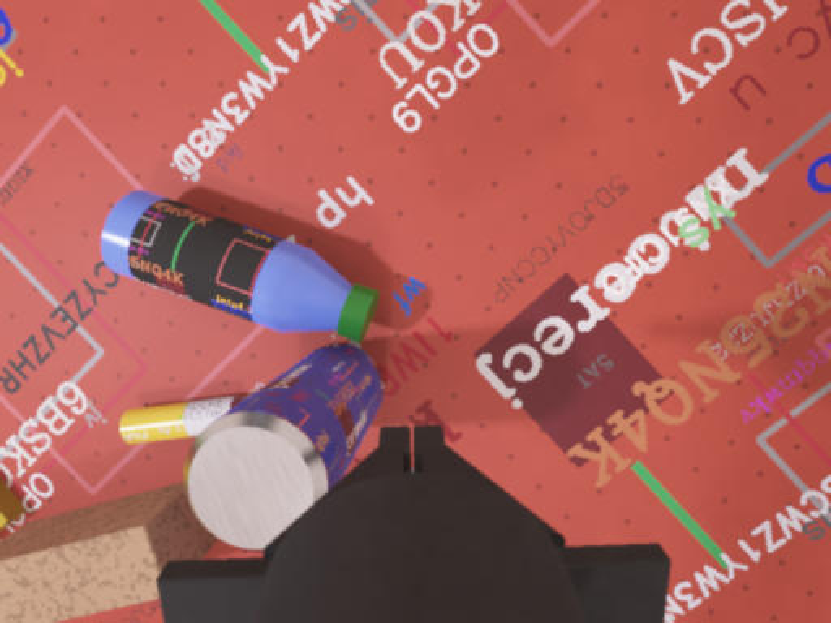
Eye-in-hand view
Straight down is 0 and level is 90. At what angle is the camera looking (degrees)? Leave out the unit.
9

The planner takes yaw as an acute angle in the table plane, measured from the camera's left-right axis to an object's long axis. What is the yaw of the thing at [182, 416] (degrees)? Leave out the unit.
9

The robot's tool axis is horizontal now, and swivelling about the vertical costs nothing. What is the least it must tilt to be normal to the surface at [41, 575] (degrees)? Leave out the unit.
90

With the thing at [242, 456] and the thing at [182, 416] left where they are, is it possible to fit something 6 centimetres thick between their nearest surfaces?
nope

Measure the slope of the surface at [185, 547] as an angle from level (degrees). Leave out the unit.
90

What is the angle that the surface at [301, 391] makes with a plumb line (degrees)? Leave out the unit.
0

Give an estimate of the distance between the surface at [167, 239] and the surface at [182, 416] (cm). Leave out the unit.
11

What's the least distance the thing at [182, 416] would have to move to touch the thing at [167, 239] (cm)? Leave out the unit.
5

